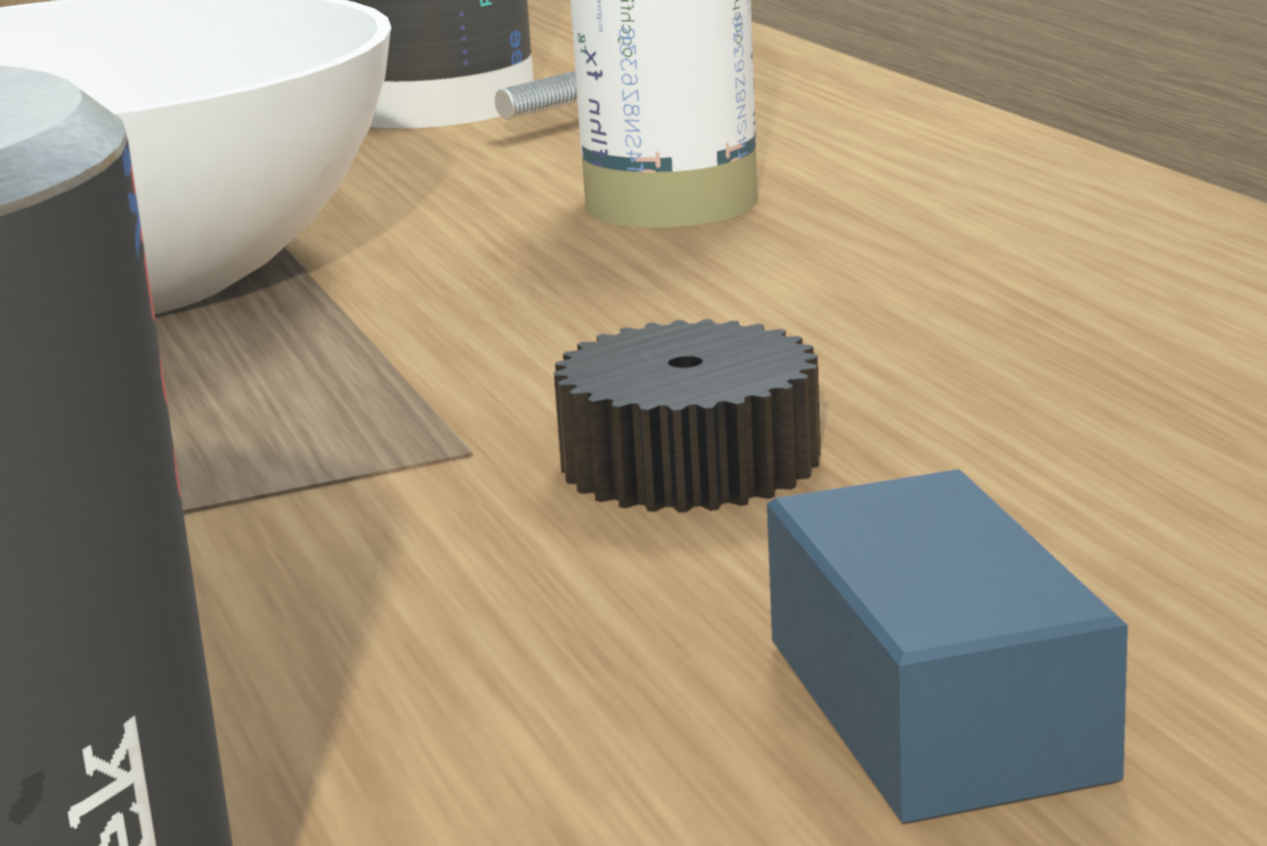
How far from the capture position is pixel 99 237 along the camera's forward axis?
21.7 cm

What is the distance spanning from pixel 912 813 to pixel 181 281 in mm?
267

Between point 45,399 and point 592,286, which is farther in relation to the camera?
point 592,286

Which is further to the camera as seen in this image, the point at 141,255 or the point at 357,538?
the point at 357,538

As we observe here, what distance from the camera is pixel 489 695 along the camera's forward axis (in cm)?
32.8

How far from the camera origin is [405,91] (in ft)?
2.234

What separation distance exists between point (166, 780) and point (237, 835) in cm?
6.2

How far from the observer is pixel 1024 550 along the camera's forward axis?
0.305 meters

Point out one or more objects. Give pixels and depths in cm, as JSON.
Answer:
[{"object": "block", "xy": [946, 645], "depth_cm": 27.9}]

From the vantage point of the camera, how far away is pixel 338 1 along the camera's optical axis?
56.3 cm

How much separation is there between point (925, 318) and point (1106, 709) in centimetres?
20.3

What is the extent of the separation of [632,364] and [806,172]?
214 millimetres

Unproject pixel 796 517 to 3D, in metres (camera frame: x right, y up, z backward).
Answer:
(0.024, -0.014, -0.320)

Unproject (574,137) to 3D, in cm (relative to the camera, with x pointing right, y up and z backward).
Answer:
(-1.8, 8.8, -66.1)

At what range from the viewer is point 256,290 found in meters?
0.528

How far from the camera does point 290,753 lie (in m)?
0.315

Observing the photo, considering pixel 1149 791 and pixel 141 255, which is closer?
pixel 141 255

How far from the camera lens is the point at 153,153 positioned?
1.508 ft
